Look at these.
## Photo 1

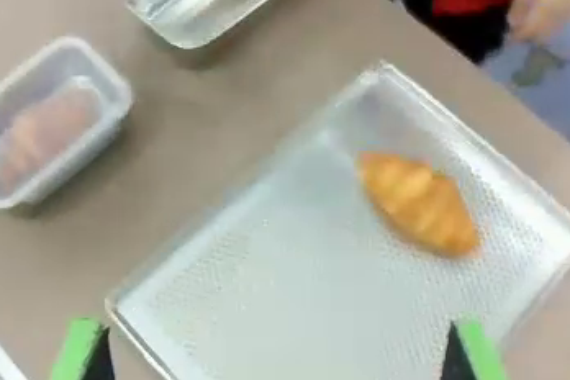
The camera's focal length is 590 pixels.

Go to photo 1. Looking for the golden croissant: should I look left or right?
right
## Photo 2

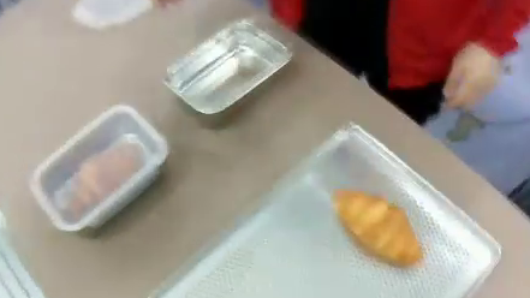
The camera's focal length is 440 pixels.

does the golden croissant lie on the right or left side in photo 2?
right
